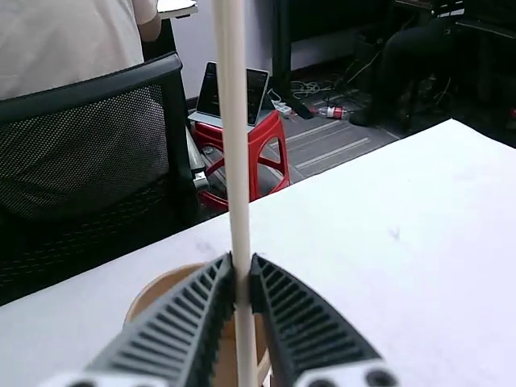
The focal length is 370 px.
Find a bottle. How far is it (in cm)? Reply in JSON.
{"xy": [337, 113], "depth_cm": 193.4}
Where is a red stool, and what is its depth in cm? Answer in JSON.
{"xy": [269, 129], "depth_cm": 119.3}
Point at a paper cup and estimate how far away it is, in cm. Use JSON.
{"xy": [147, 296], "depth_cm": 19.6}
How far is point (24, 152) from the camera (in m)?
0.495
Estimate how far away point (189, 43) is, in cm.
183.0
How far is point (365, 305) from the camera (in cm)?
34.9
